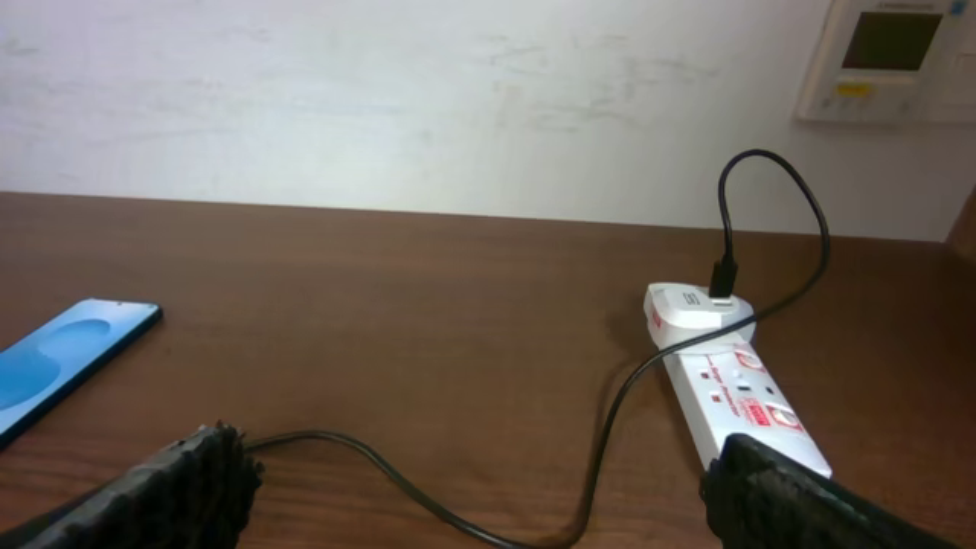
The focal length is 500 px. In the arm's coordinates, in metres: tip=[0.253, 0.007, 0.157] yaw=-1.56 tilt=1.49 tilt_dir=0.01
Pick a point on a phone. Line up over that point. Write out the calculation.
Phone: pixel (58, 356)
Going straight down, the gripper lands: below the picture
Offset right in the picture ≈ -0.307 m
Offset up in the picture ≈ 0.211 m
Picture right, in the arm's axes = (cos(yaw), sin(yaw)) = (cos(-1.56), sin(-1.56)) = (0.011, -1.000)
Picture up, in the arm's axes = (-sin(yaw), cos(yaw)) = (1.000, 0.011)
Move = offset right · picture right + offset up · picture up = -0.307 · (0.011, -1.000) + 0.211 · (1.000, 0.011) = (0.208, 0.309) m
Target = tip + move = (0.253, 0.007) + (0.208, 0.309) = (0.461, 0.316) m
Length of the move = √(0.208² + 0.309²) = 0.372 m
Already lined up (within 0.02 m)? 0.372 ≥ 0.02, so no
